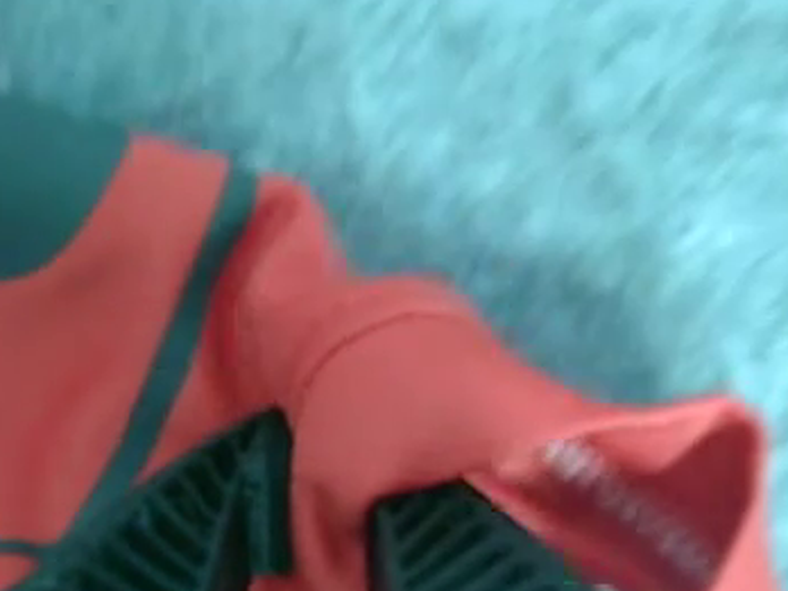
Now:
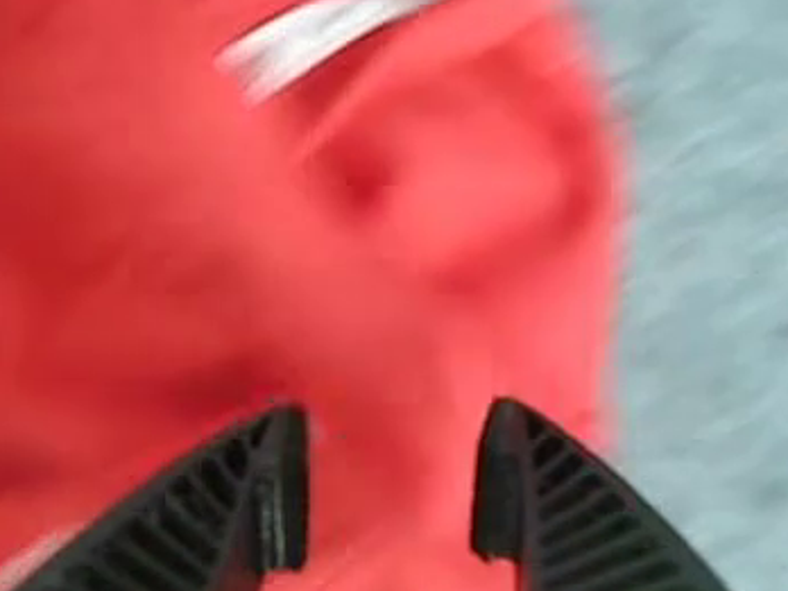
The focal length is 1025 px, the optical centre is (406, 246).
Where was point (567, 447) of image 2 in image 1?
on the gripper
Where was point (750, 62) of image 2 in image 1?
out of view
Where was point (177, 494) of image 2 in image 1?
on the gripper
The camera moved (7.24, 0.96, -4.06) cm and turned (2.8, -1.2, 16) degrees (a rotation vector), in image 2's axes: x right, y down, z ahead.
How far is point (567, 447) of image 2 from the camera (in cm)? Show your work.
In image 1: it moves with the camera, so can't triangulate
Depth ≈ 11.7 cm
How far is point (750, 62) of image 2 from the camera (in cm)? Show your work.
In image 1: out of view, so can't triangulate
Depth ≈ 16.6 cm
